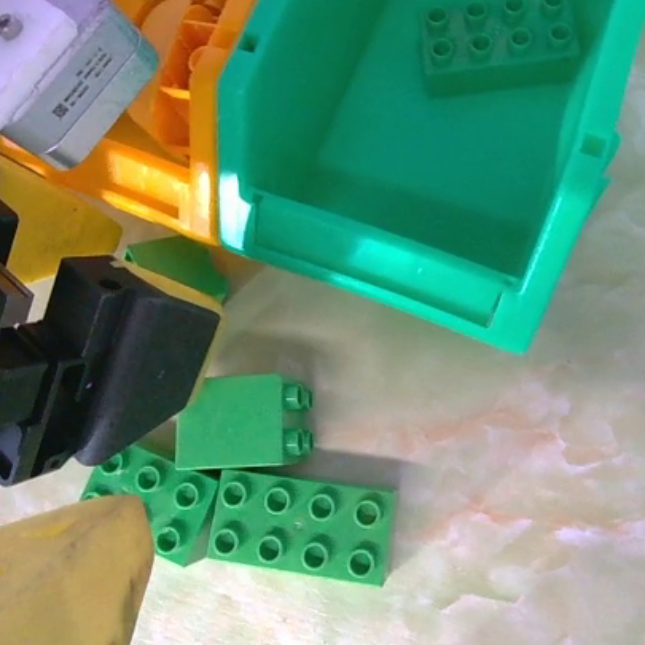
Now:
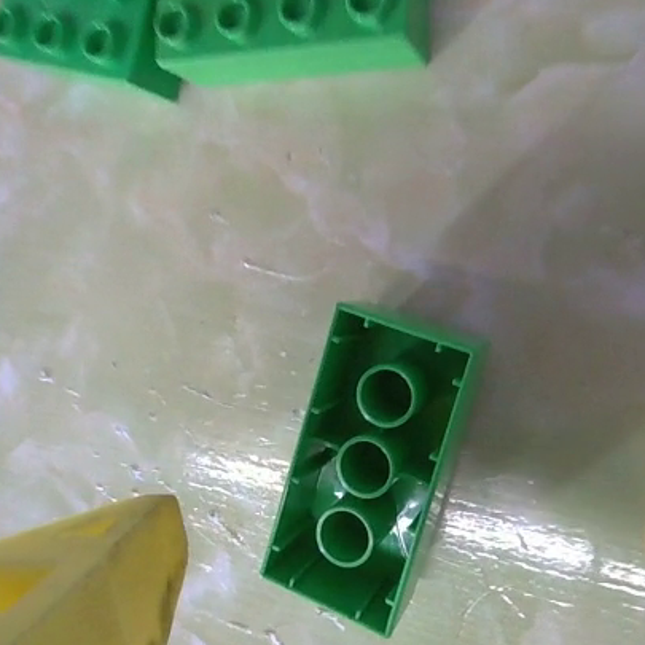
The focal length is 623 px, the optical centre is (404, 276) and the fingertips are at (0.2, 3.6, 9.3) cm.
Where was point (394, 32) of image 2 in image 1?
[374, 584]
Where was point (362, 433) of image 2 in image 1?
out of view
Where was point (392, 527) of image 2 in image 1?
out of view
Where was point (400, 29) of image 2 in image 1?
[378, 578]
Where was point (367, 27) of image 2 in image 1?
[358, 578]
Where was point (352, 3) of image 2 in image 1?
[352, 565]
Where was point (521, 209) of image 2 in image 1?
out of view
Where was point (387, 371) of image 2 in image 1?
out of view
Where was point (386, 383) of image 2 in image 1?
out of view
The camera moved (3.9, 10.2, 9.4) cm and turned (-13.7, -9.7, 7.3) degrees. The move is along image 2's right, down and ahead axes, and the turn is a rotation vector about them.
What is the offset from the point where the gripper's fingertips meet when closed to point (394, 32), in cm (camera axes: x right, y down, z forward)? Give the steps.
Match in image 1: (374, 584)
Lens distortion: small
Without the rotation = (374, 584) rotated by (13.7, 9.7, -7.3) degrees = (506, 412)
Shift in y = 412 - 32 = 380 px
Pixels from centre = 412 - 276 = 136 px
Depth = (focal length · move down - pixels from centre · move ahead) / shift = (623 · 10.2 - 136 · 9.4) / 380 = (6354.6 - 1278.4) / 380 = 5076.2 / 380 = 13.4 cm
Right of the camera = (x - centre x) · depth / focal length = (394 - 404) · 13.4 / 623 = -0.2 cm
Down from the camera = (y - centre y) · depth / focal length = (32 - 276) · 13.4 / 623 = -5.2 cm
Offset = (right, down, depth) - fingertips = (-0.2, -5.2, 13.4) - (0.2, 3.6, 9.3) = (-0.4, -8.8, 4.1) cm
Would the fingertips close on that exact spot? no
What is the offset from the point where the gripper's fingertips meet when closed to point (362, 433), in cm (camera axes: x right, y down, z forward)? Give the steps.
Match in image 1: out of view, so can't triangulate
Estimated depth ≈ 13.9 cm
Right of the camera = (x - centre x) · depth / focal length = (362 - 404) · 13.9 / 623 = -0.9 cm
Down from the camera = (y - centre y) · depth / focal length = (433 - 276) · 13.9 / 623 = 3.5 cm
Offset = (right, down, depth) - fingertips = (-0.9, 3.5, 13.9) - (0.2, 3.6, 9.3) = (-1.1, -0.1, 4.6) cm
Would the fingertips close on that exact spot? no
